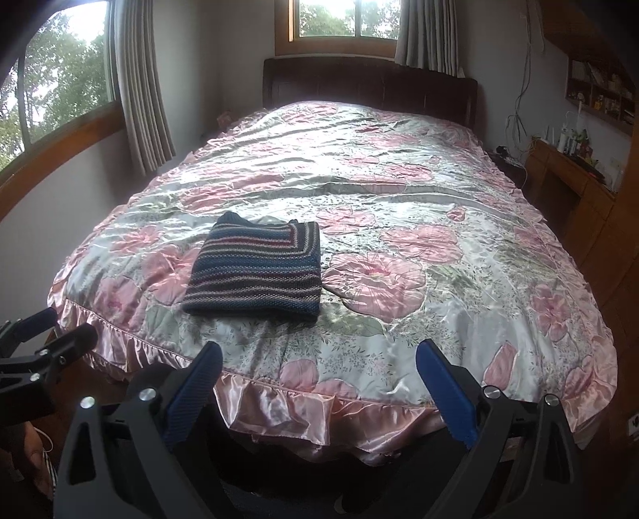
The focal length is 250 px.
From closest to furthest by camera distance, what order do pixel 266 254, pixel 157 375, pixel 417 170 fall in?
1. pixel 157 375
2. pixel 266 254
3. pixel 417 170

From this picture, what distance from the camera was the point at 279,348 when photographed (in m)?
0.374

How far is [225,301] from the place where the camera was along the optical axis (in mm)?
389

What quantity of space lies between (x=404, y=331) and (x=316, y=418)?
0.204 m

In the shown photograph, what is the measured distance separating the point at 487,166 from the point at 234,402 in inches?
58.96

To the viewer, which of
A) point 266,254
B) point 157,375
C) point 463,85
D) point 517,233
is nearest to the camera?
point 157,375

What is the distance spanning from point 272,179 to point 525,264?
33.56 inches

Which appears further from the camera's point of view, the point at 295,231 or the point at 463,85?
the point at 463,85

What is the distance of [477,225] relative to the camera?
0.620 m

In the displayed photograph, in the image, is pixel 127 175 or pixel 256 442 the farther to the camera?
pixel 127 175

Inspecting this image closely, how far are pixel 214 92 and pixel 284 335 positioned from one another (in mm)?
2293

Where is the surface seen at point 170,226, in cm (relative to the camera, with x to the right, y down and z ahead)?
(-42.8, -10.1, 61.0)

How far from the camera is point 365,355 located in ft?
1.196

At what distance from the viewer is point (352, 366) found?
354mm

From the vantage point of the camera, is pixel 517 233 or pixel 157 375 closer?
pixel 157 375

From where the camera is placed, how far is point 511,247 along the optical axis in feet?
1.768

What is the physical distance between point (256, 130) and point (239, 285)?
122.2cm

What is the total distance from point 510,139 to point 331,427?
101.70 inches

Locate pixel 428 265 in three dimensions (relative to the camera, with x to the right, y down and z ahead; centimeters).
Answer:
(24.1, 1.2, 50.7)

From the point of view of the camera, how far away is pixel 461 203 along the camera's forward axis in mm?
719

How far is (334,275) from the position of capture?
0.496 m

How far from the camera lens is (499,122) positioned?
4.968 feet

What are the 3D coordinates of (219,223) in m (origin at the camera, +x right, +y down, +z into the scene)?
(-0.232, -0.086, 0.535)
